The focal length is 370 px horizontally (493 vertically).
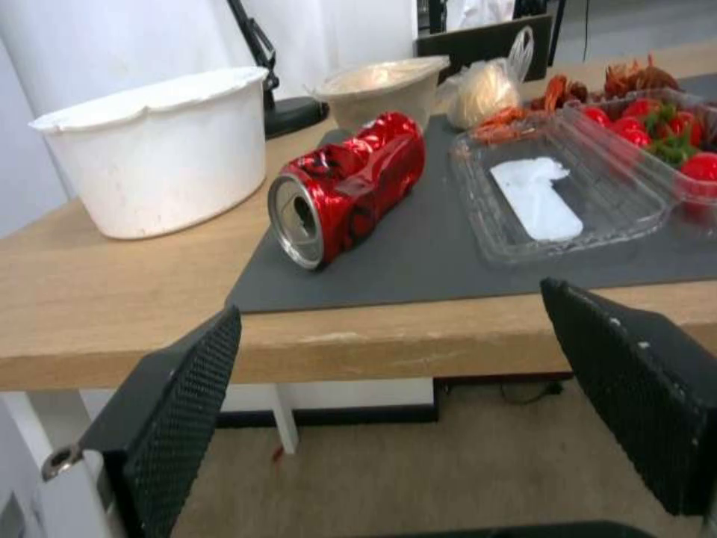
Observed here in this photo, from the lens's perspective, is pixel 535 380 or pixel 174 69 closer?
pixel 174 69

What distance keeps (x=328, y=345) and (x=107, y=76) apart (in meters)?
0.891

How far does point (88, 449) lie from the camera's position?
6.8 cm

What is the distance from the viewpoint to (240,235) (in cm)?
34.4

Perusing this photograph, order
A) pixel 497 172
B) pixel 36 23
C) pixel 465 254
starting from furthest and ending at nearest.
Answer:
pixel 36 23
pixel 497 172
pixel 465 254

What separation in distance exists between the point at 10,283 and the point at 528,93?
0.684 metres

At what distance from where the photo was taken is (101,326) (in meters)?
0.272

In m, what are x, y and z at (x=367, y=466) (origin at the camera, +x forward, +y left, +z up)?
(1.036, -0.026, -0.416)

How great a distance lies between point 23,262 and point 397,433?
3.083ft

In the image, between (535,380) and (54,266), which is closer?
(54,266)

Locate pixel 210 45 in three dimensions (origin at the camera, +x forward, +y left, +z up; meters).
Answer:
(0.768, 0.317, 0.364)

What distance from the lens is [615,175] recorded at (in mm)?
263

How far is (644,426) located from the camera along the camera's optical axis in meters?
0.076

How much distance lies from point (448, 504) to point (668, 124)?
82.9 cm

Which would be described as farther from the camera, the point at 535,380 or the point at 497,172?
the point at 535,380

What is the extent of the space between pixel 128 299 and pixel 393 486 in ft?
2.795

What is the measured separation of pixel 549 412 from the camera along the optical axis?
1.082 metres

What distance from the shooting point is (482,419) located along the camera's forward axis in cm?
109.5

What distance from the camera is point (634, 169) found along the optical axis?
250mm

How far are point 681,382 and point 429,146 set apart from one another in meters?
0.385

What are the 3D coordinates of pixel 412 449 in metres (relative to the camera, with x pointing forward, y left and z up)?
(1.055, -0.157, -0.385)

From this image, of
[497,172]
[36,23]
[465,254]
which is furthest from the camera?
[36,23]

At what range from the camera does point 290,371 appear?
22.8 cm
